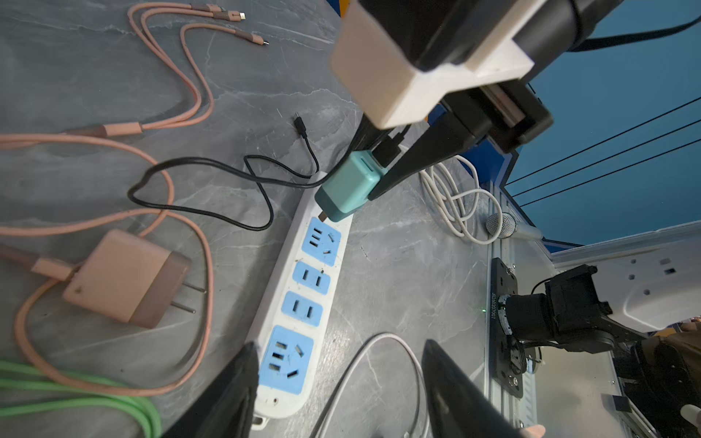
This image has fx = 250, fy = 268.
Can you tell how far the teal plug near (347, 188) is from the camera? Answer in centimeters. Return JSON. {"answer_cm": 16.8}
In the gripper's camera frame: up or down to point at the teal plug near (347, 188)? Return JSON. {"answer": "up"}
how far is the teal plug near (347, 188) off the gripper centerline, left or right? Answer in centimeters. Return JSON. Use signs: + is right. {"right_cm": 0.3}
